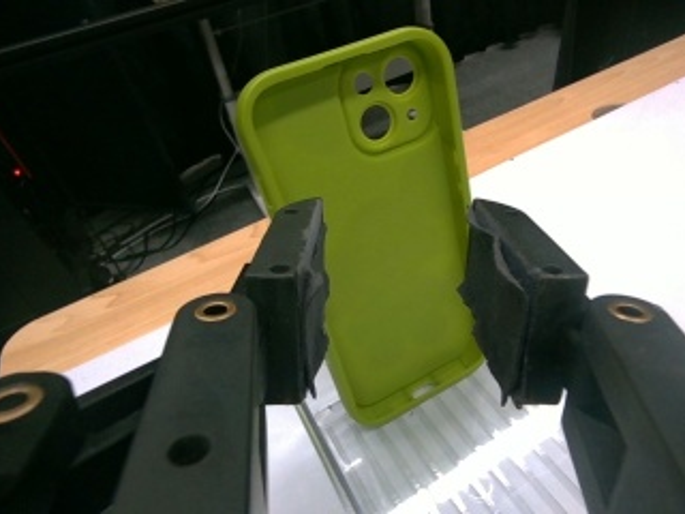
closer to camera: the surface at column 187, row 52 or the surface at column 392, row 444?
The closer one is the surface at column 392, row 444.
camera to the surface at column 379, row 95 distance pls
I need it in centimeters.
I'd estimate 16.1 cm.
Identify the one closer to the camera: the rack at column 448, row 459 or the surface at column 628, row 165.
I'd say the rack at column 448, row 459.
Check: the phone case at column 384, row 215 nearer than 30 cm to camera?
Yes.
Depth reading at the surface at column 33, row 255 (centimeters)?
115.9 cm from the camera.
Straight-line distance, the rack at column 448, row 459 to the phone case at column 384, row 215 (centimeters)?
Close to 10.5 cm.
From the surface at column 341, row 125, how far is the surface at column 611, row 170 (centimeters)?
Approximately 25.9 cm.
